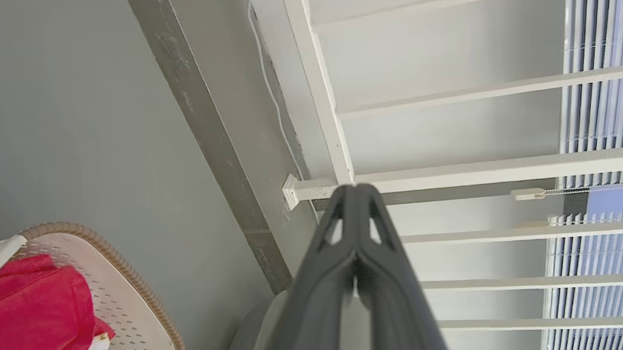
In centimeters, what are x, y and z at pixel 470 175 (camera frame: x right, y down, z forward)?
(36.5, 0.1, 84.3)

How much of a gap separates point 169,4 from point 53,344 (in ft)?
1.71

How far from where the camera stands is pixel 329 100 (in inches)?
31.92

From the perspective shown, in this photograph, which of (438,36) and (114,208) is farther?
(438,36)

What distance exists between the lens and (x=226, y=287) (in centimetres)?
82.2

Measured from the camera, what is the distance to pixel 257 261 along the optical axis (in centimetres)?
95.4

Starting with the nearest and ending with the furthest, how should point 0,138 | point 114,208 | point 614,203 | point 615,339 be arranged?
point 0,138 → point 114,208 → point 614,203 → point 615,339

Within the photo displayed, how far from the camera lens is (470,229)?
3.815 feet

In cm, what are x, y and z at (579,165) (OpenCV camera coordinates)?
(57.8, -2.2, 76.5)

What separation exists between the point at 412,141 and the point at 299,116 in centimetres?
34.3

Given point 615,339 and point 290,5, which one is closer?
point 290,5

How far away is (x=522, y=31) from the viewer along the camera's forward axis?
86.7 cm

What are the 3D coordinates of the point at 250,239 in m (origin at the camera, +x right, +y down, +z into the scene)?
(-0.144, 0.154, 0.915)

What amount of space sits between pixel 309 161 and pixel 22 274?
2.871 ft

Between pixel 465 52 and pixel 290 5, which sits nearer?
pixel 290 5

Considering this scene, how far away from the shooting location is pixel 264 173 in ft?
2.92

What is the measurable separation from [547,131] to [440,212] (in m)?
0.38

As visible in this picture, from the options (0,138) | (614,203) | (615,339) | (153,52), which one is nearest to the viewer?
(0,138)

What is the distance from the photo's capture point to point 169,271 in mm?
674

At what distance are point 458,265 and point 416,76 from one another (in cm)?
63.3

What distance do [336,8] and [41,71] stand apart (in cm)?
66.4

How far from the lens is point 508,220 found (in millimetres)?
1110

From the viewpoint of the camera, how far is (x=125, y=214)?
602 mm
